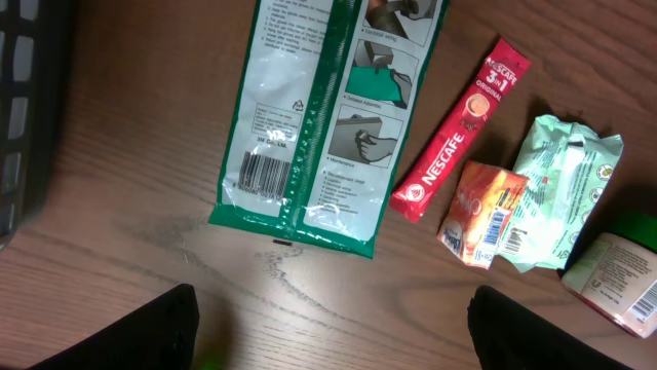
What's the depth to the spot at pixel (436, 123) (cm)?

27.2 cm from the camera.

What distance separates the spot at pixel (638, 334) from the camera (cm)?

Approximately 25.2 cm.

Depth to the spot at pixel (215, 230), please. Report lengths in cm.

It's roughly 28.2 cm from the lens.

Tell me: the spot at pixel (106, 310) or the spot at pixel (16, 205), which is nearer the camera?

the spot at pixel (16, 205)

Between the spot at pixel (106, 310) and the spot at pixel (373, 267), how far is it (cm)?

I get 24.0 cm.

